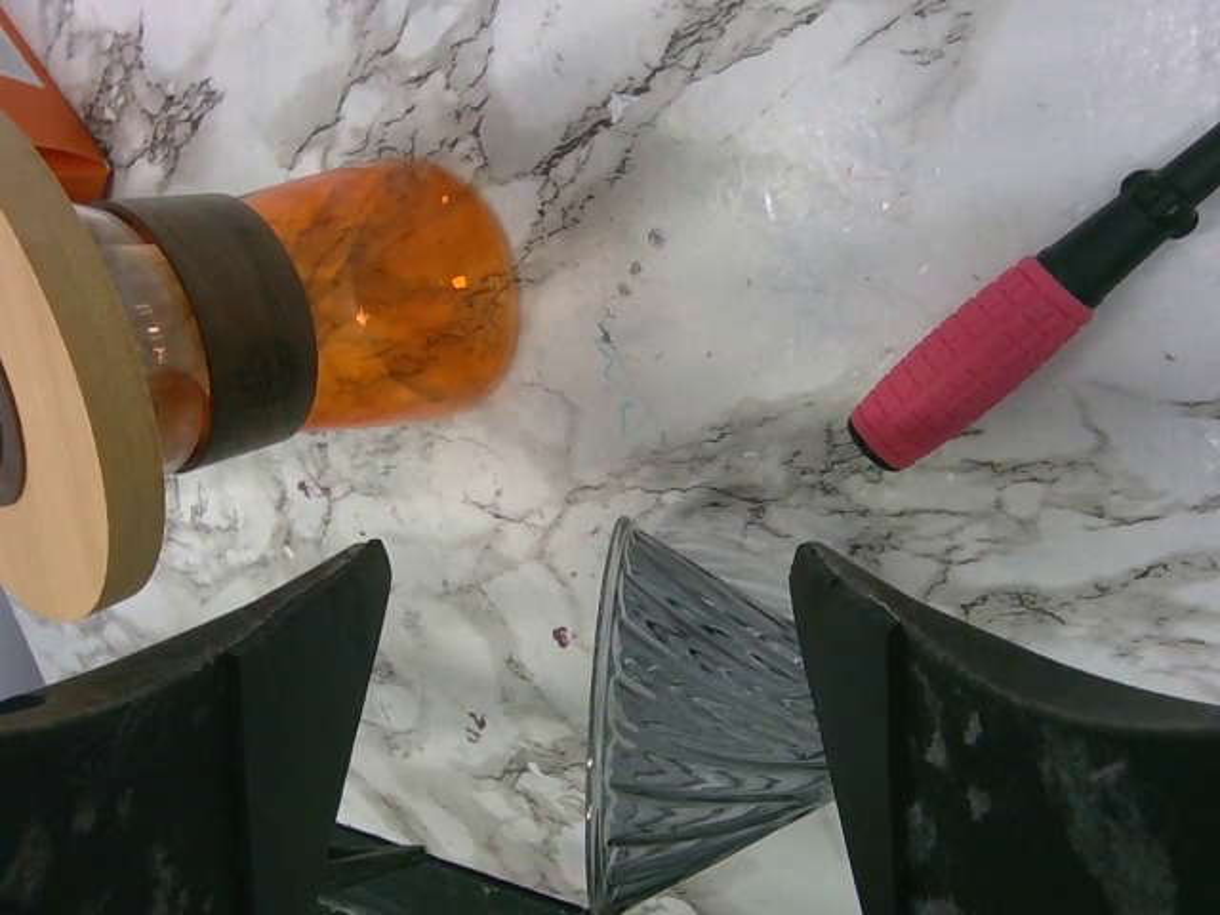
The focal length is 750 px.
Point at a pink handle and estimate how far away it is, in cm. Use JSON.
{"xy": [1015, 325], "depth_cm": 15.7}
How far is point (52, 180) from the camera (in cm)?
13.2
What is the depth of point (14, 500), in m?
0.163
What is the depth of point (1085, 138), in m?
0.156
